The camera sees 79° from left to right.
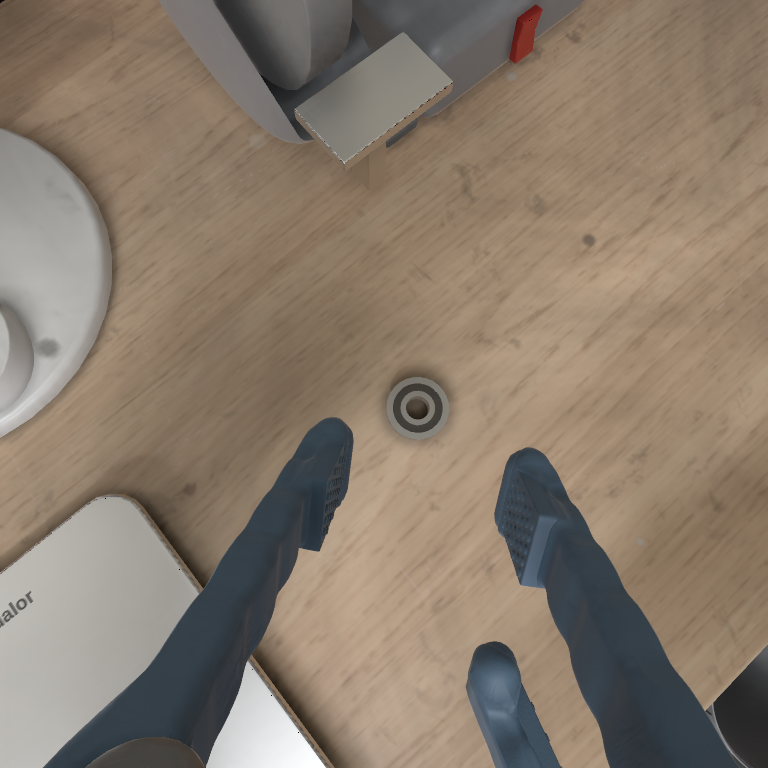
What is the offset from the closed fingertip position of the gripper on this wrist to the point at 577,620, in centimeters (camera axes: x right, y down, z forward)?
(3.1, 2.3, -6.1)

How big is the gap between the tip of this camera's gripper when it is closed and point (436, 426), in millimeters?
86

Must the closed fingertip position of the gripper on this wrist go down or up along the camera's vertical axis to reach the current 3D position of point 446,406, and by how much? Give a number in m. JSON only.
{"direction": "up", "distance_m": 0.021}

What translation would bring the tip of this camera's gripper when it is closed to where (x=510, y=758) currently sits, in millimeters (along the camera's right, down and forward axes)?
(23, 78, -34)

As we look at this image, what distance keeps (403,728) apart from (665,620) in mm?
150

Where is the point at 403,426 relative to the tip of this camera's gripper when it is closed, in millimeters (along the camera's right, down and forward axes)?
(-4, -10, 85)

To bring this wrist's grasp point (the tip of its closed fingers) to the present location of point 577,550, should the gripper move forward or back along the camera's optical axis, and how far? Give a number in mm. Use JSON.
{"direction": "back", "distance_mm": 52}

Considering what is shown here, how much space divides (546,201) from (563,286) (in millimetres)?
58

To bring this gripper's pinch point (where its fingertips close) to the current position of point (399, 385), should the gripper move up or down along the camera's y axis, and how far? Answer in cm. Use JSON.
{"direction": "up", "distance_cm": 3.3}

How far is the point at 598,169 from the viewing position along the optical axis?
0.982 feet

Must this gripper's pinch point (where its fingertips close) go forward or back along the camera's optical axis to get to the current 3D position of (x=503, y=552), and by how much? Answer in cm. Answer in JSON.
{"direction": "forward", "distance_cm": 8.3}

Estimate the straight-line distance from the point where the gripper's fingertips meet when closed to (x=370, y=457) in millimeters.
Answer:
95

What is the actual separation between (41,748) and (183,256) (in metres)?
0.264

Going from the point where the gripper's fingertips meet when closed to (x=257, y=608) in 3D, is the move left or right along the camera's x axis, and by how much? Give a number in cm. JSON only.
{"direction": "left", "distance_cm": 4.2}

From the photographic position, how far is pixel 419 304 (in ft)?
0.925

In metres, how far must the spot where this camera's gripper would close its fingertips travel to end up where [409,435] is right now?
0.084

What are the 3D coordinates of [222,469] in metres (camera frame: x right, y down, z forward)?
(-0.091, 0.048, 0.263)

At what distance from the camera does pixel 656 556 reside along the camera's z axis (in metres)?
0.256

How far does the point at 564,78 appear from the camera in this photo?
12.28 inches

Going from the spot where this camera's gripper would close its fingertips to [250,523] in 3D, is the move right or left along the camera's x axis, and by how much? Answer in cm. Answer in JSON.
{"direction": "left", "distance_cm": 4.8}
